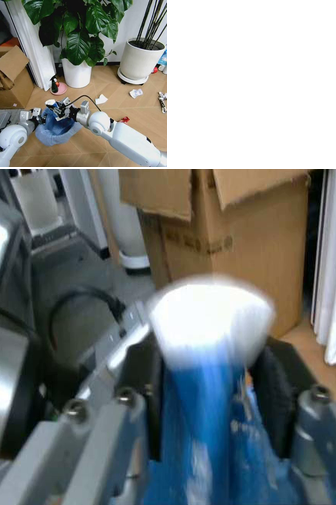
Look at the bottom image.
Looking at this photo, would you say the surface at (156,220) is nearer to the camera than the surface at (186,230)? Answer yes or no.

No.

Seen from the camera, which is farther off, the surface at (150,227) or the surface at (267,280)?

The surface at (150,227).

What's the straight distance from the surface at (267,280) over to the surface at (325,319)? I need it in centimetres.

19.3 cm.

